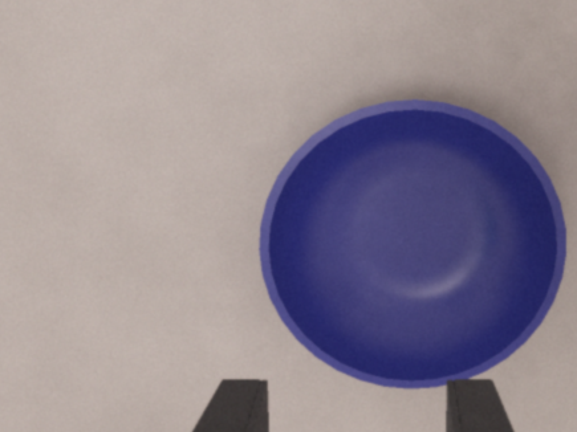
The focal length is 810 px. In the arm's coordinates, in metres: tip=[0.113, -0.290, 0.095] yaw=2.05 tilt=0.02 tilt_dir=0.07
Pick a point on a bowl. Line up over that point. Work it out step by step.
Bowl: pixel (413, 244)
Where the gripper would land: (374, 222)
Error right in the picture: about 0.013 m
Error up in the picture: about -0.008 m
Picture right, in the arm's axes = (cos(yaw), sin(yaw)) = (cos(2.05), sin(2.05)) = (-0.461, 0.887)
Picture up, in the arm's axes = (-sin(yaw), cos(yaw)) = (-0.887, -0.461)
Move = error right * picture right + error up * picture up = 0.013 * (-0.461, 0.887) + (-0.008) * (-0.887, -0.461) = (0.001, 0.015) m
Goal = tip + move = (0.113, -0.290) + (0.001, 0.015) = (0.114, -0.275) m
Length of the move = sqrt(0.001^2 + 0.015^2) = 0.015 m
Lined up before moving (within 0.02 m)? 0.015 < 0.02, so yes
